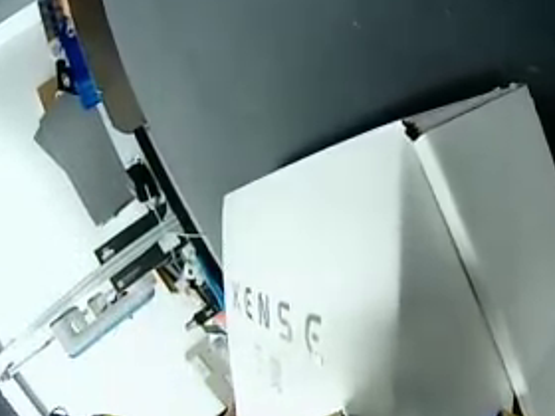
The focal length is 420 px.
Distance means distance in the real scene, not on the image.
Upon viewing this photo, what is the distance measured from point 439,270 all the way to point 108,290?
2.94m

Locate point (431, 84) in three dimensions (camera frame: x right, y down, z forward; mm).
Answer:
(45, -40, 122)

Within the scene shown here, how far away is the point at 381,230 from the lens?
93 mm

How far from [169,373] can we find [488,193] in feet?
11.62

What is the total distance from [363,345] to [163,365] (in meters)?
3.49

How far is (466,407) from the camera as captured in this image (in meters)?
0.09

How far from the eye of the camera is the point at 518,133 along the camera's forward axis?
8.9cm

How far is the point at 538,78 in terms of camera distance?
0.09 metres

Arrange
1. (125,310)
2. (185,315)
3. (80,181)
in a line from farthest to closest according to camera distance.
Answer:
(185,315), (80,181), (125,310)

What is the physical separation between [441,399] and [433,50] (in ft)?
0.32

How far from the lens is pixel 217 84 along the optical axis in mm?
305

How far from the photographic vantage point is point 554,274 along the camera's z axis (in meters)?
0.09

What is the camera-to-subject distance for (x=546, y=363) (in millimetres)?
88

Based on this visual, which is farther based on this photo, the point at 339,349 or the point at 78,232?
the point at 78,232

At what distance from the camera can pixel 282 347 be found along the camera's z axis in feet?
0.49

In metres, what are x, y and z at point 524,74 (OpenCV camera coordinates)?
(0.059, -0.037, 0.089)

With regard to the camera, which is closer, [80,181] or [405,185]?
[405,185]

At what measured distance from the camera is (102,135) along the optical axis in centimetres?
282.7

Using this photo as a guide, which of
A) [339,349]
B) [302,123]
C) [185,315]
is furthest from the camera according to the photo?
[185,315]

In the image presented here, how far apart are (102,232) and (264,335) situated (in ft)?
10.82

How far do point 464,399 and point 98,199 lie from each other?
3.26m

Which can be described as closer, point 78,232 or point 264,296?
point 264,296

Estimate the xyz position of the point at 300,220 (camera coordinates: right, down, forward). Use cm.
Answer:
(0.7, 0.4, 13.5)
